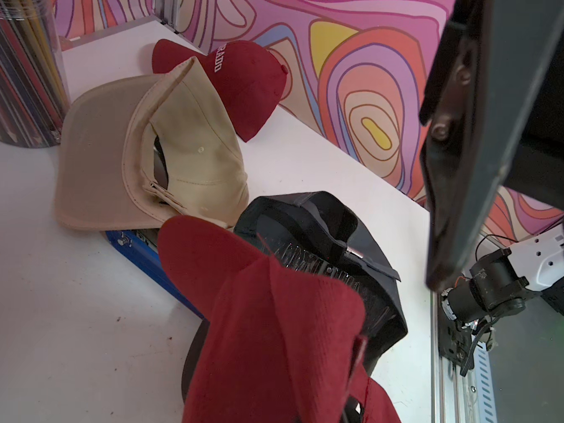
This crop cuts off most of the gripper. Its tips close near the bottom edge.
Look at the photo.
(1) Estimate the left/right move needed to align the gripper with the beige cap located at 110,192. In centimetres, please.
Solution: left 22
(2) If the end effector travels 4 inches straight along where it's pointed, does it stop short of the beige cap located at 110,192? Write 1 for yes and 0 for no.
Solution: 1
